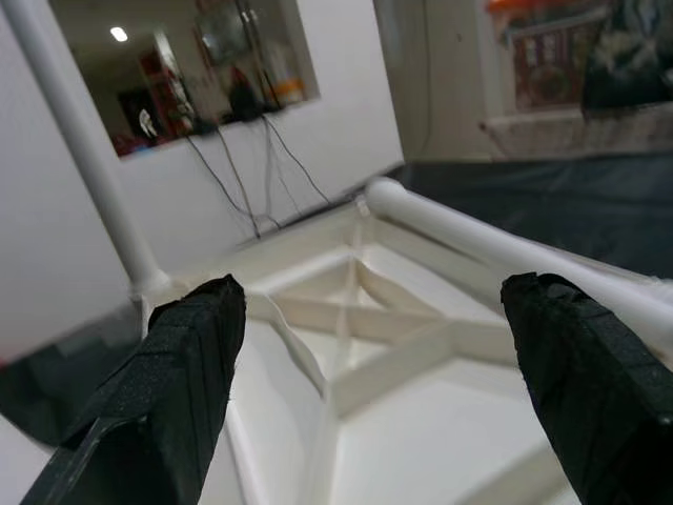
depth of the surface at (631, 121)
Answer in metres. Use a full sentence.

The surface at (631, 121) sits 0.868 metres from the camera.

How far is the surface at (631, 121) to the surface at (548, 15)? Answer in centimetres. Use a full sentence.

The actual distance between the surface at (631, 121) and the surface at (548, 15) is close to 29.6 centimetres.

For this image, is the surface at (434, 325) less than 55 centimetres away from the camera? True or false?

true

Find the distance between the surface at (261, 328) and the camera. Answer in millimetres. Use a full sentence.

The surface at (261, 328) has a depth from the camera of 366 millimetres.

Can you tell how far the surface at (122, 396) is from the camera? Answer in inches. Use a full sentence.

The camera sees the surface at (122, 396) at a depth of 2.4 inches.

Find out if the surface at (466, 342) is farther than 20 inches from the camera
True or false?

false

